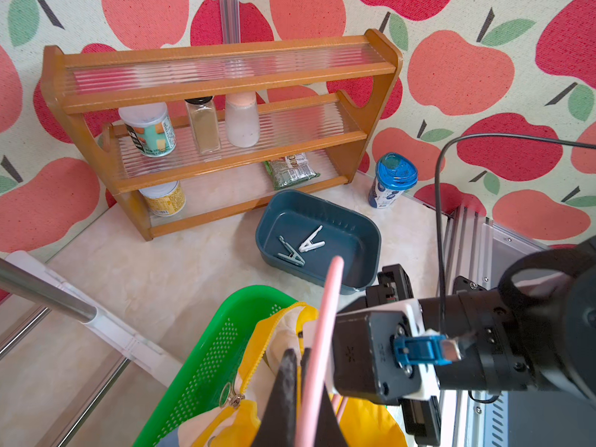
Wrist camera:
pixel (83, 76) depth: 30.2 cm
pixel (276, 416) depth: 6.5 cm
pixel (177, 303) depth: 46.0 cm
